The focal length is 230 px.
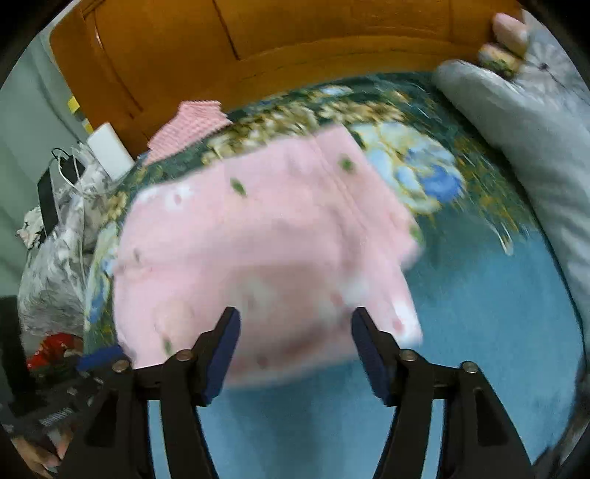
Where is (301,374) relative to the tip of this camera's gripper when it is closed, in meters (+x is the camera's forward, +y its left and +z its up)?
(0.044, -0.005, -0.069)

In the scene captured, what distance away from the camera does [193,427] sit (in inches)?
1.65

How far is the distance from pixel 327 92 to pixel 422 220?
364 millimetres

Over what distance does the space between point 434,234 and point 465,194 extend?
0.087 metres

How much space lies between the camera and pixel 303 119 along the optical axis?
34.9 centimetres

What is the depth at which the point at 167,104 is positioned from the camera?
1.249 ft

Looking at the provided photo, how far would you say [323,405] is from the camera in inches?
6.13

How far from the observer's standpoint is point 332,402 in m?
0.156

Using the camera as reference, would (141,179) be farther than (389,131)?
Yes

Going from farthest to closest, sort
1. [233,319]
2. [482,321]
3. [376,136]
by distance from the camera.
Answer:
[376,136] → [482,321] → [233,319]

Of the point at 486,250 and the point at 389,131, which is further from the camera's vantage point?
the point at 389,131

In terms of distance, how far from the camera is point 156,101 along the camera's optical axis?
36.3cm

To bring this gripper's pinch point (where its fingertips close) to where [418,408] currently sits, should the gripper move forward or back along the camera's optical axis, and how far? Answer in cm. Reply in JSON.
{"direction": "back", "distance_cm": 8.2}

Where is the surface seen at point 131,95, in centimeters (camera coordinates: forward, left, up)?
(32.1, 37.7, 36.2)

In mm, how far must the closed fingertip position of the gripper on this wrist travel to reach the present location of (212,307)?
87

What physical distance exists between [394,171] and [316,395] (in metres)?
0.266

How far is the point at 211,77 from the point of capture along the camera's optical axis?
36.7cm

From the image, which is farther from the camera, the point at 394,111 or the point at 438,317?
the point at 394,111

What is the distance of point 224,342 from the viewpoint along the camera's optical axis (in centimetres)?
9.4

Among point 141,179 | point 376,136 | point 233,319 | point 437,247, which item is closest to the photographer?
point 233,319

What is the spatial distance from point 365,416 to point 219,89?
61.1 centimetres

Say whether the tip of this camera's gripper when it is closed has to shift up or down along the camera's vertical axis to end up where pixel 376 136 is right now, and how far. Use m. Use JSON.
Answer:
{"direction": "up", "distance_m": 0.212}

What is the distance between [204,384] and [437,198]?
0.279 m

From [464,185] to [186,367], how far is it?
329mm

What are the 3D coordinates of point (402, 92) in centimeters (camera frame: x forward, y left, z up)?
(35.0, -22.8, 33.9)

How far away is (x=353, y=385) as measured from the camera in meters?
0.159

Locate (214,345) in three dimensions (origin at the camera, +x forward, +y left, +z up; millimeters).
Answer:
(84, 34, -39)
